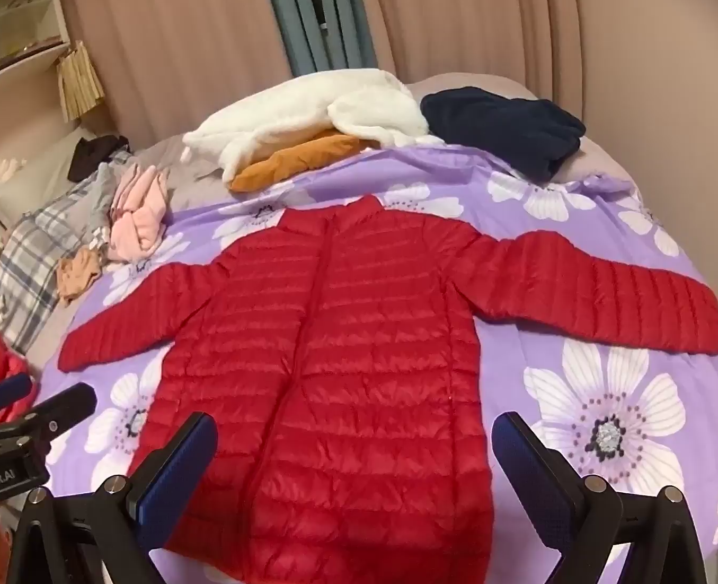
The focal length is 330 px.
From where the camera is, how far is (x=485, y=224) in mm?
502

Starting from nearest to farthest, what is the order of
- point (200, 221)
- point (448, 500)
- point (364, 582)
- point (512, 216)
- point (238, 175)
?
point (364, 582), point (448, 500), point (512, 216), point (238, 175), point (200, 221)

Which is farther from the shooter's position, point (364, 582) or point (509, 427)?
point (364, 582)

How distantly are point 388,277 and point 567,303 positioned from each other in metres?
0.229

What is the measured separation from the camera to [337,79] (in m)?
0.647

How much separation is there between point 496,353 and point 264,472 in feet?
0.860

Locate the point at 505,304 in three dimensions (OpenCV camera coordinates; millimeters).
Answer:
(165, 12, 342)

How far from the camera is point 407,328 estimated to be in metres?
0.351

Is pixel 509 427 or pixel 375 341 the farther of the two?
pixel 375 341

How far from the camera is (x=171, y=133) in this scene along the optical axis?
1331mm

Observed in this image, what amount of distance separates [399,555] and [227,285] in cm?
43.9

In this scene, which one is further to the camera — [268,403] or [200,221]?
[200,221]

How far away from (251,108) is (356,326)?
58.6 cm

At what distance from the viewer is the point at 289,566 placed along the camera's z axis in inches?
7.00

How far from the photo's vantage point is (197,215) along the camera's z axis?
2.417 ft

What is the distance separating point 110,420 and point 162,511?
458 millimetres

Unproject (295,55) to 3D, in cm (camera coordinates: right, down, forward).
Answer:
(-26.2, -100.6, 109.9)

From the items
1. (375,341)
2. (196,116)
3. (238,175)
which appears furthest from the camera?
(196,116)

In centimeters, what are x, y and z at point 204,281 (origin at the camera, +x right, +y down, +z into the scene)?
(-25.5, -2.1, 50.0)

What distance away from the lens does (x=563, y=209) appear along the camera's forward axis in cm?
49.2

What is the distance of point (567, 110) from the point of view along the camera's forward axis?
43.40 inches

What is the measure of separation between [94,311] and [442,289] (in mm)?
766

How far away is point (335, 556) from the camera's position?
7.36 inches
